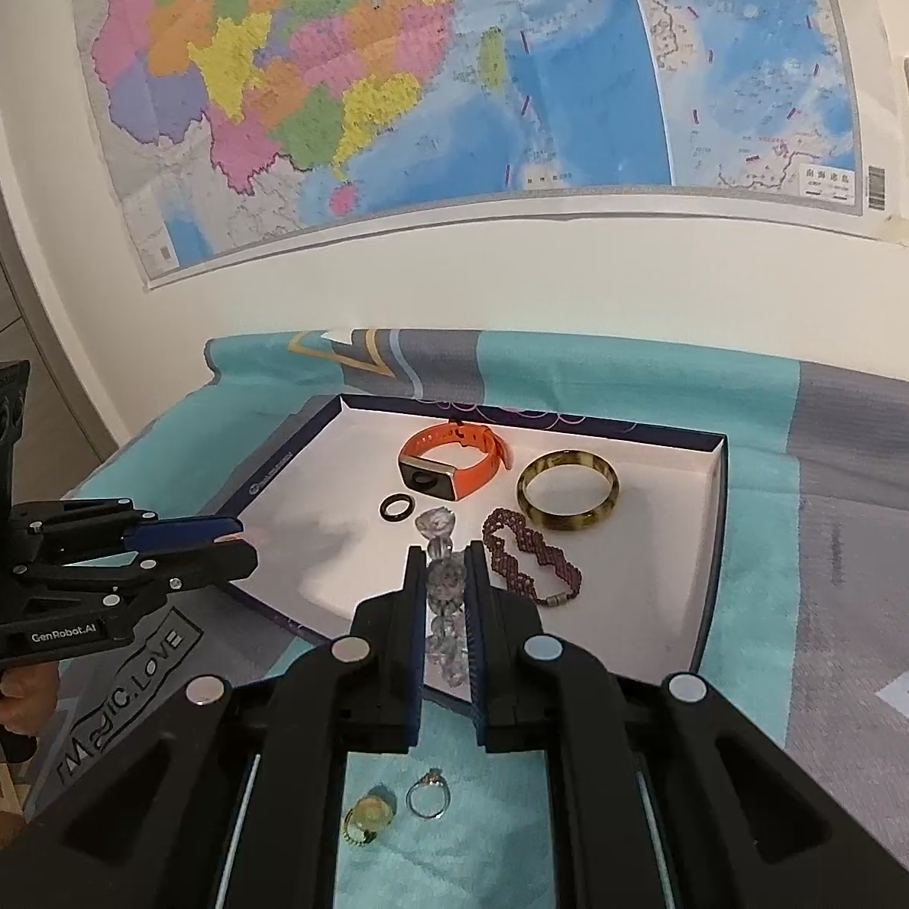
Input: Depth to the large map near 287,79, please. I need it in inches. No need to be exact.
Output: 12 in
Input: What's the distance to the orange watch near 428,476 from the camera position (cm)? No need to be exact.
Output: 29 cm
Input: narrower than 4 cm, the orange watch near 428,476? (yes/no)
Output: no
